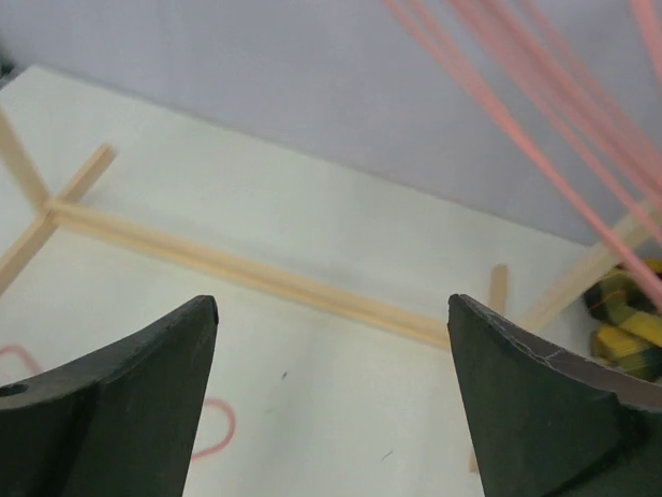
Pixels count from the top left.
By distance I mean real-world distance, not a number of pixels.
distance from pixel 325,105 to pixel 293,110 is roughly 2.1 inches
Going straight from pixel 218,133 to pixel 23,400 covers 28.5 inches.
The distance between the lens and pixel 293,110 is 27.1 inches.
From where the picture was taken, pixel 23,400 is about 2.6 inches away.
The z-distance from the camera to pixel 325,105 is 26.1 inches.
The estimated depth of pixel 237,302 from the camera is 22.9 inches.
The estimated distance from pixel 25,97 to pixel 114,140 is 7.0 inches.
